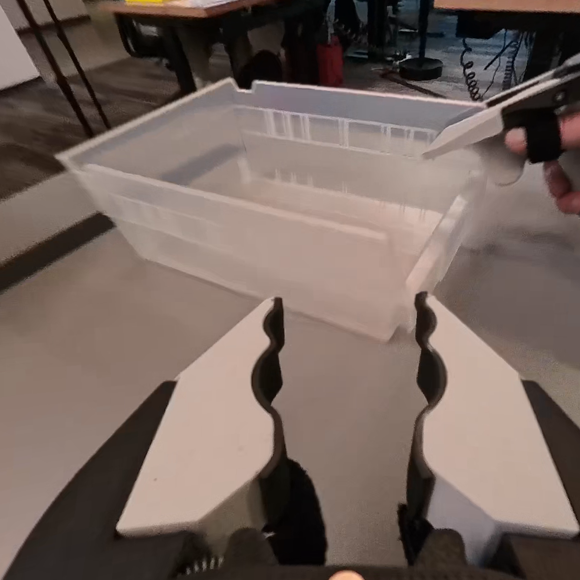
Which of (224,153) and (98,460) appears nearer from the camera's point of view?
(98,460)

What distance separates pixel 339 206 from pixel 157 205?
7.80 inches

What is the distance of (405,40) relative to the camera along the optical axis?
159.63 inches

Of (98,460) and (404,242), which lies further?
(404,242)

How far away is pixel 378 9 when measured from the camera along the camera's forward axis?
3.640 metres

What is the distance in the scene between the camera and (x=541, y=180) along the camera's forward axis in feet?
1.343

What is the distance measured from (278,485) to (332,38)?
13.217ft

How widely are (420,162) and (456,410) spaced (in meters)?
0.348

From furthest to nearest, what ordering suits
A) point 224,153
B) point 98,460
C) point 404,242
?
point 224,153
point 404,242
point 98,460

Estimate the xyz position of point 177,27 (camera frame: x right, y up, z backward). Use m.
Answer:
(-0.539, 1.348, -2.300)

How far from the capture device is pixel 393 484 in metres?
0.195

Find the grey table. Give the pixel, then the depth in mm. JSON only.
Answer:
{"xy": [48, 374], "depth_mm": 310}

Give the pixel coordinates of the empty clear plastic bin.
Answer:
[270,200]

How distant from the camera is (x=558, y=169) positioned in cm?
29.0

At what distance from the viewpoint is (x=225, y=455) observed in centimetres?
7.2

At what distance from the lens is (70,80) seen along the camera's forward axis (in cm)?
446.7

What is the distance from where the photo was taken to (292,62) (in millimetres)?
3169

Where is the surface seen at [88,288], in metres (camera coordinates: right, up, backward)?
(-0.179, -0.004, -0.385)

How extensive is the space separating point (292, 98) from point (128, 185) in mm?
200
